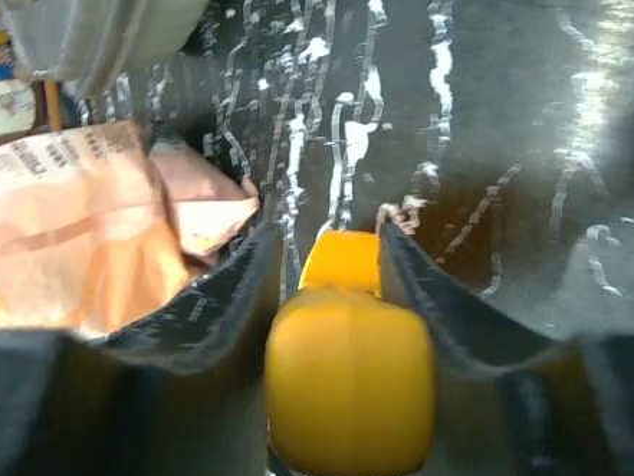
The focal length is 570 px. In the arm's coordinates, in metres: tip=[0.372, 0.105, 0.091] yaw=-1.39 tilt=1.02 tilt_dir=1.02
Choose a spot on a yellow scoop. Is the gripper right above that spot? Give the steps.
Yellow scoop: at (350, 357)
Spot straight below the gripper: (513, 180)
Error right in the image: about 0.053 m, after correcting for the viewing angle (in raw pixels, the point is left of the landing spot)
Error up in the image: about 0.009 m, after correcting for the viewing angle (in raw pixels, the point is below the landing spot)
Image right, in the arm's axes = (cos(yaw), sin(yaw)) = (cos(-1.39), sin(-1.39)) = (0.180, -0.984)
Image up, in the arm's axes = (-sin(yaw), cos(yaw)) = (0.984, 0.180)
Move = error right * image right + error up * image up = 0.053 * (0.180, -0.984) + 0.009 * (0.984, 0.180) = (0.018, -0.051) m
Goal = tip + move = (0.372, 0.105) + (0.018, -0.051) = (0.390, 0.054) m
Length of the move = sqrt(0.018^2 + (-0.051)^2) = 0.054 m
Lined up (within 0.02 m)? 0.054 >= 0.02, so no
